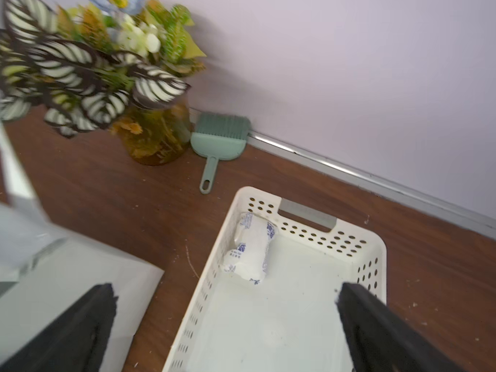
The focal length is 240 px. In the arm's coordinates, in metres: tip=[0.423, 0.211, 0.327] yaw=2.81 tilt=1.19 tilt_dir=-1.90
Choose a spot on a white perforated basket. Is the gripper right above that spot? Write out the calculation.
White perforated basket: pixel (267, 328)
Where the gripper would land: (221, 364)
Offset right in the image ≈ 0.064 m
Offset up in the image ≈ 0.037 m
Image right, in the arm's axes = (cos(yaw), sin(yaw)) = (cos(2.81), sin(2.81)) = (-0.946, 0.326)
Image up, in the arm's axes = (-sin(yaw), cos(yaw)) = (-0.326, -0.946)
Move = offset right × image right + offset up × image up = 0.064 × (-0.946, 0.326) + 0.037 × (-0.326, -0.946) = (-0.073, -0.014) m
Target = tip + move = (0.423, 0.211) + (-0.073, -0.014) = (0.350, 0.197) m
Length of the move = √((-0.073)² + (-0.014)²) = 0.074 m
Lined up (within 0.02 m)? 0.074 ≥ 0.02, so no
